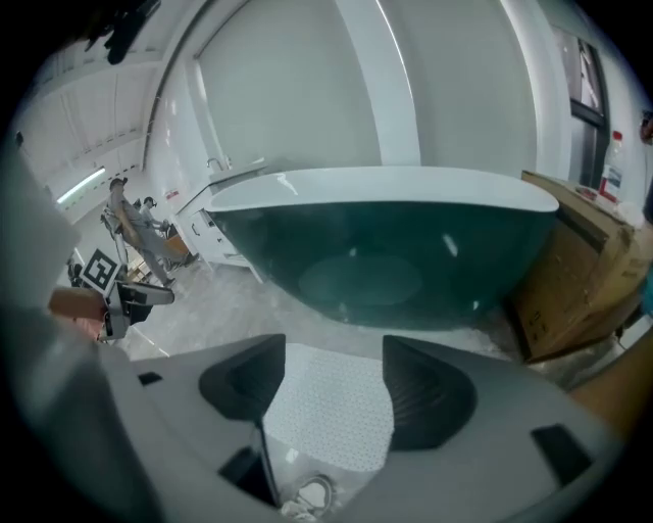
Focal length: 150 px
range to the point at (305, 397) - 44.0 centimeters
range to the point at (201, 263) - 193.4 centimeters
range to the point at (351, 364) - 51.2 centimeters
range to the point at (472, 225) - 20.8 centimeters
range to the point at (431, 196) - 21.4 centimeters
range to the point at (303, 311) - 79.0 centimeters
